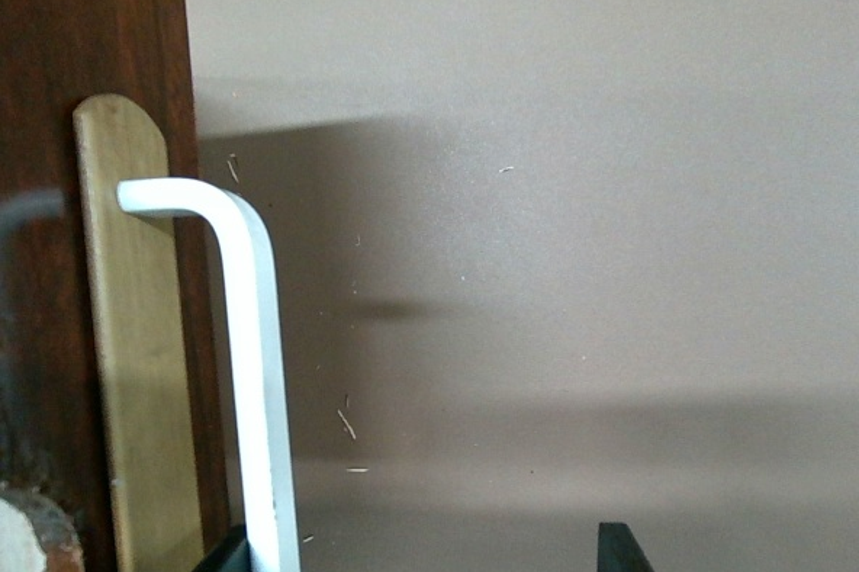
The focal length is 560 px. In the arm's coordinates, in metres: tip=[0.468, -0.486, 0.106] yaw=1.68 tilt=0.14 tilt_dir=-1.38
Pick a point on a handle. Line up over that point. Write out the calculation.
Handle: at (261, 404)
Where the gripper would land: (480, 427)
Gap right in the picture ≈ -0.033 m
Gap up in the picture ≈ 0.047 m
Picture right, in the arm's axes = (cos(yaw), sin(yaw)) = (cos(1.68), sin(1.68)) = (-0.109, 0.994)
Picture up, in the arm's axes = (-sin(yaw), cos(yaw)) = (-0.994, -0.109)
Move = gap right * picture right + gap up * picture up = -0.033 * (-0.109, 0.994) + 0.047 * (-0.994, -0.109) = (-0.043, -0.038) m
Target = tip + move = (0.468, -0.486) + (-0.043, -0.038) = (0.425, -0.524) m
Distance to move = sqrt((-0.043)^2 + (-0.038)^2) = 0.057 m
Lined up before the move (within 0.02 m)? 0.057 >= 0.02, so no
